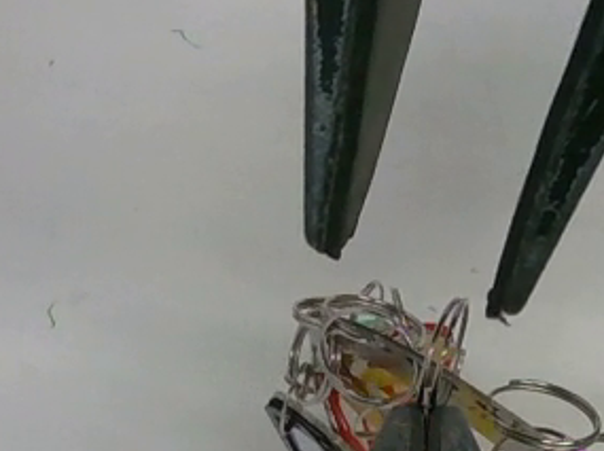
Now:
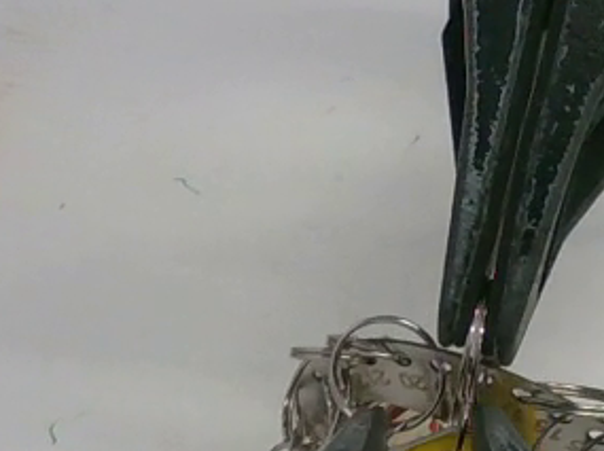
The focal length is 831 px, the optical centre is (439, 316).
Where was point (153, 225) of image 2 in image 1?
[150, 84]
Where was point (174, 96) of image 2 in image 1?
out of view
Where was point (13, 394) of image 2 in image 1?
[9, 273]
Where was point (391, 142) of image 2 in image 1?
out of view
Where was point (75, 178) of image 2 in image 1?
[63, 30]
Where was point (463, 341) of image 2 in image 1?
moved
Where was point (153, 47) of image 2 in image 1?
out of view
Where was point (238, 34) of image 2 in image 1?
out of view
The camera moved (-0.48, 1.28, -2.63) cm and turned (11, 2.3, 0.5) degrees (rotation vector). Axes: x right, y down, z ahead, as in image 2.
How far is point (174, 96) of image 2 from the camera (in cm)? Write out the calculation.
Match in image 1: out of view, so can't triangulate
Estimated depth: about 43.3 cm
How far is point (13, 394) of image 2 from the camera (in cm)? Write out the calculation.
Match in image 1: (9, 273)
Lens distortion: small
With the camera's turn undone = (9, 273) rotated by (-11, -2.3, -0.5) degrees = (-38, 438)
Parallax in x = -38 - 13 = -51 px
Pixels from centre = -38 - 439 = -477 px
Depth = (focal length * move right - pixels from centre * move ahead) / parallax = (831 * (-0.48) - (-477) * (-2.63)) / (-51) = (-398.88 - 1254.51) / (-51) = -1653.39 / (-51) = 32.4 cm
